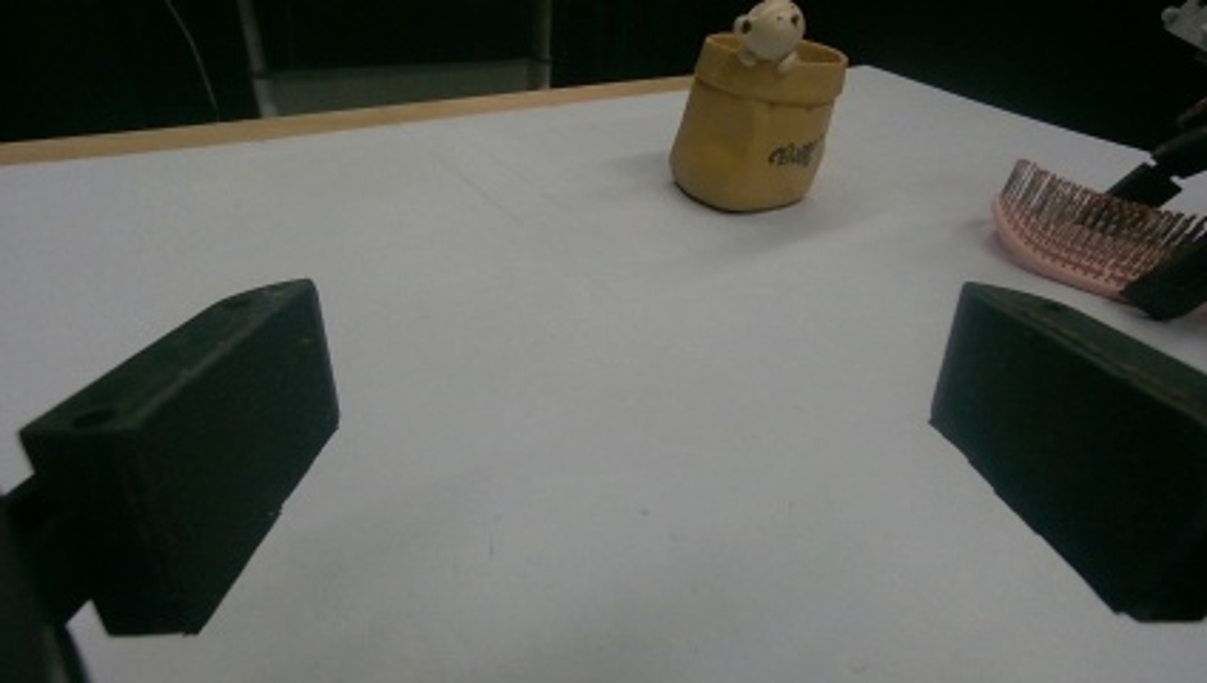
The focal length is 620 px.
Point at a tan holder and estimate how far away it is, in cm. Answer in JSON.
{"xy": [747, 149], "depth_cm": 31.6}
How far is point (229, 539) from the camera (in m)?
0.061
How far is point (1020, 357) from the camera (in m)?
0.080
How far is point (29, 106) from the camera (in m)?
1.201
